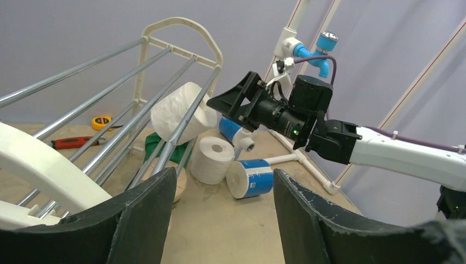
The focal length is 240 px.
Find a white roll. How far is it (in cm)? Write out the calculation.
Position in the image: (214, 153)
Endpoints: (201, 181), (221, 139)
Size in the image = sqrt((221 - 201)**2 + (181 - 139)**2) = 47 px
Real size ~ 14.1 cm
Depth = focal length * real size / size in the image = 240 * 14.1 / 47 = 72.0 cm
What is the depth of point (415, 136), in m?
0.777
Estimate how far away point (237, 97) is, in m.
0.477
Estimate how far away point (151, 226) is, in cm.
10.3
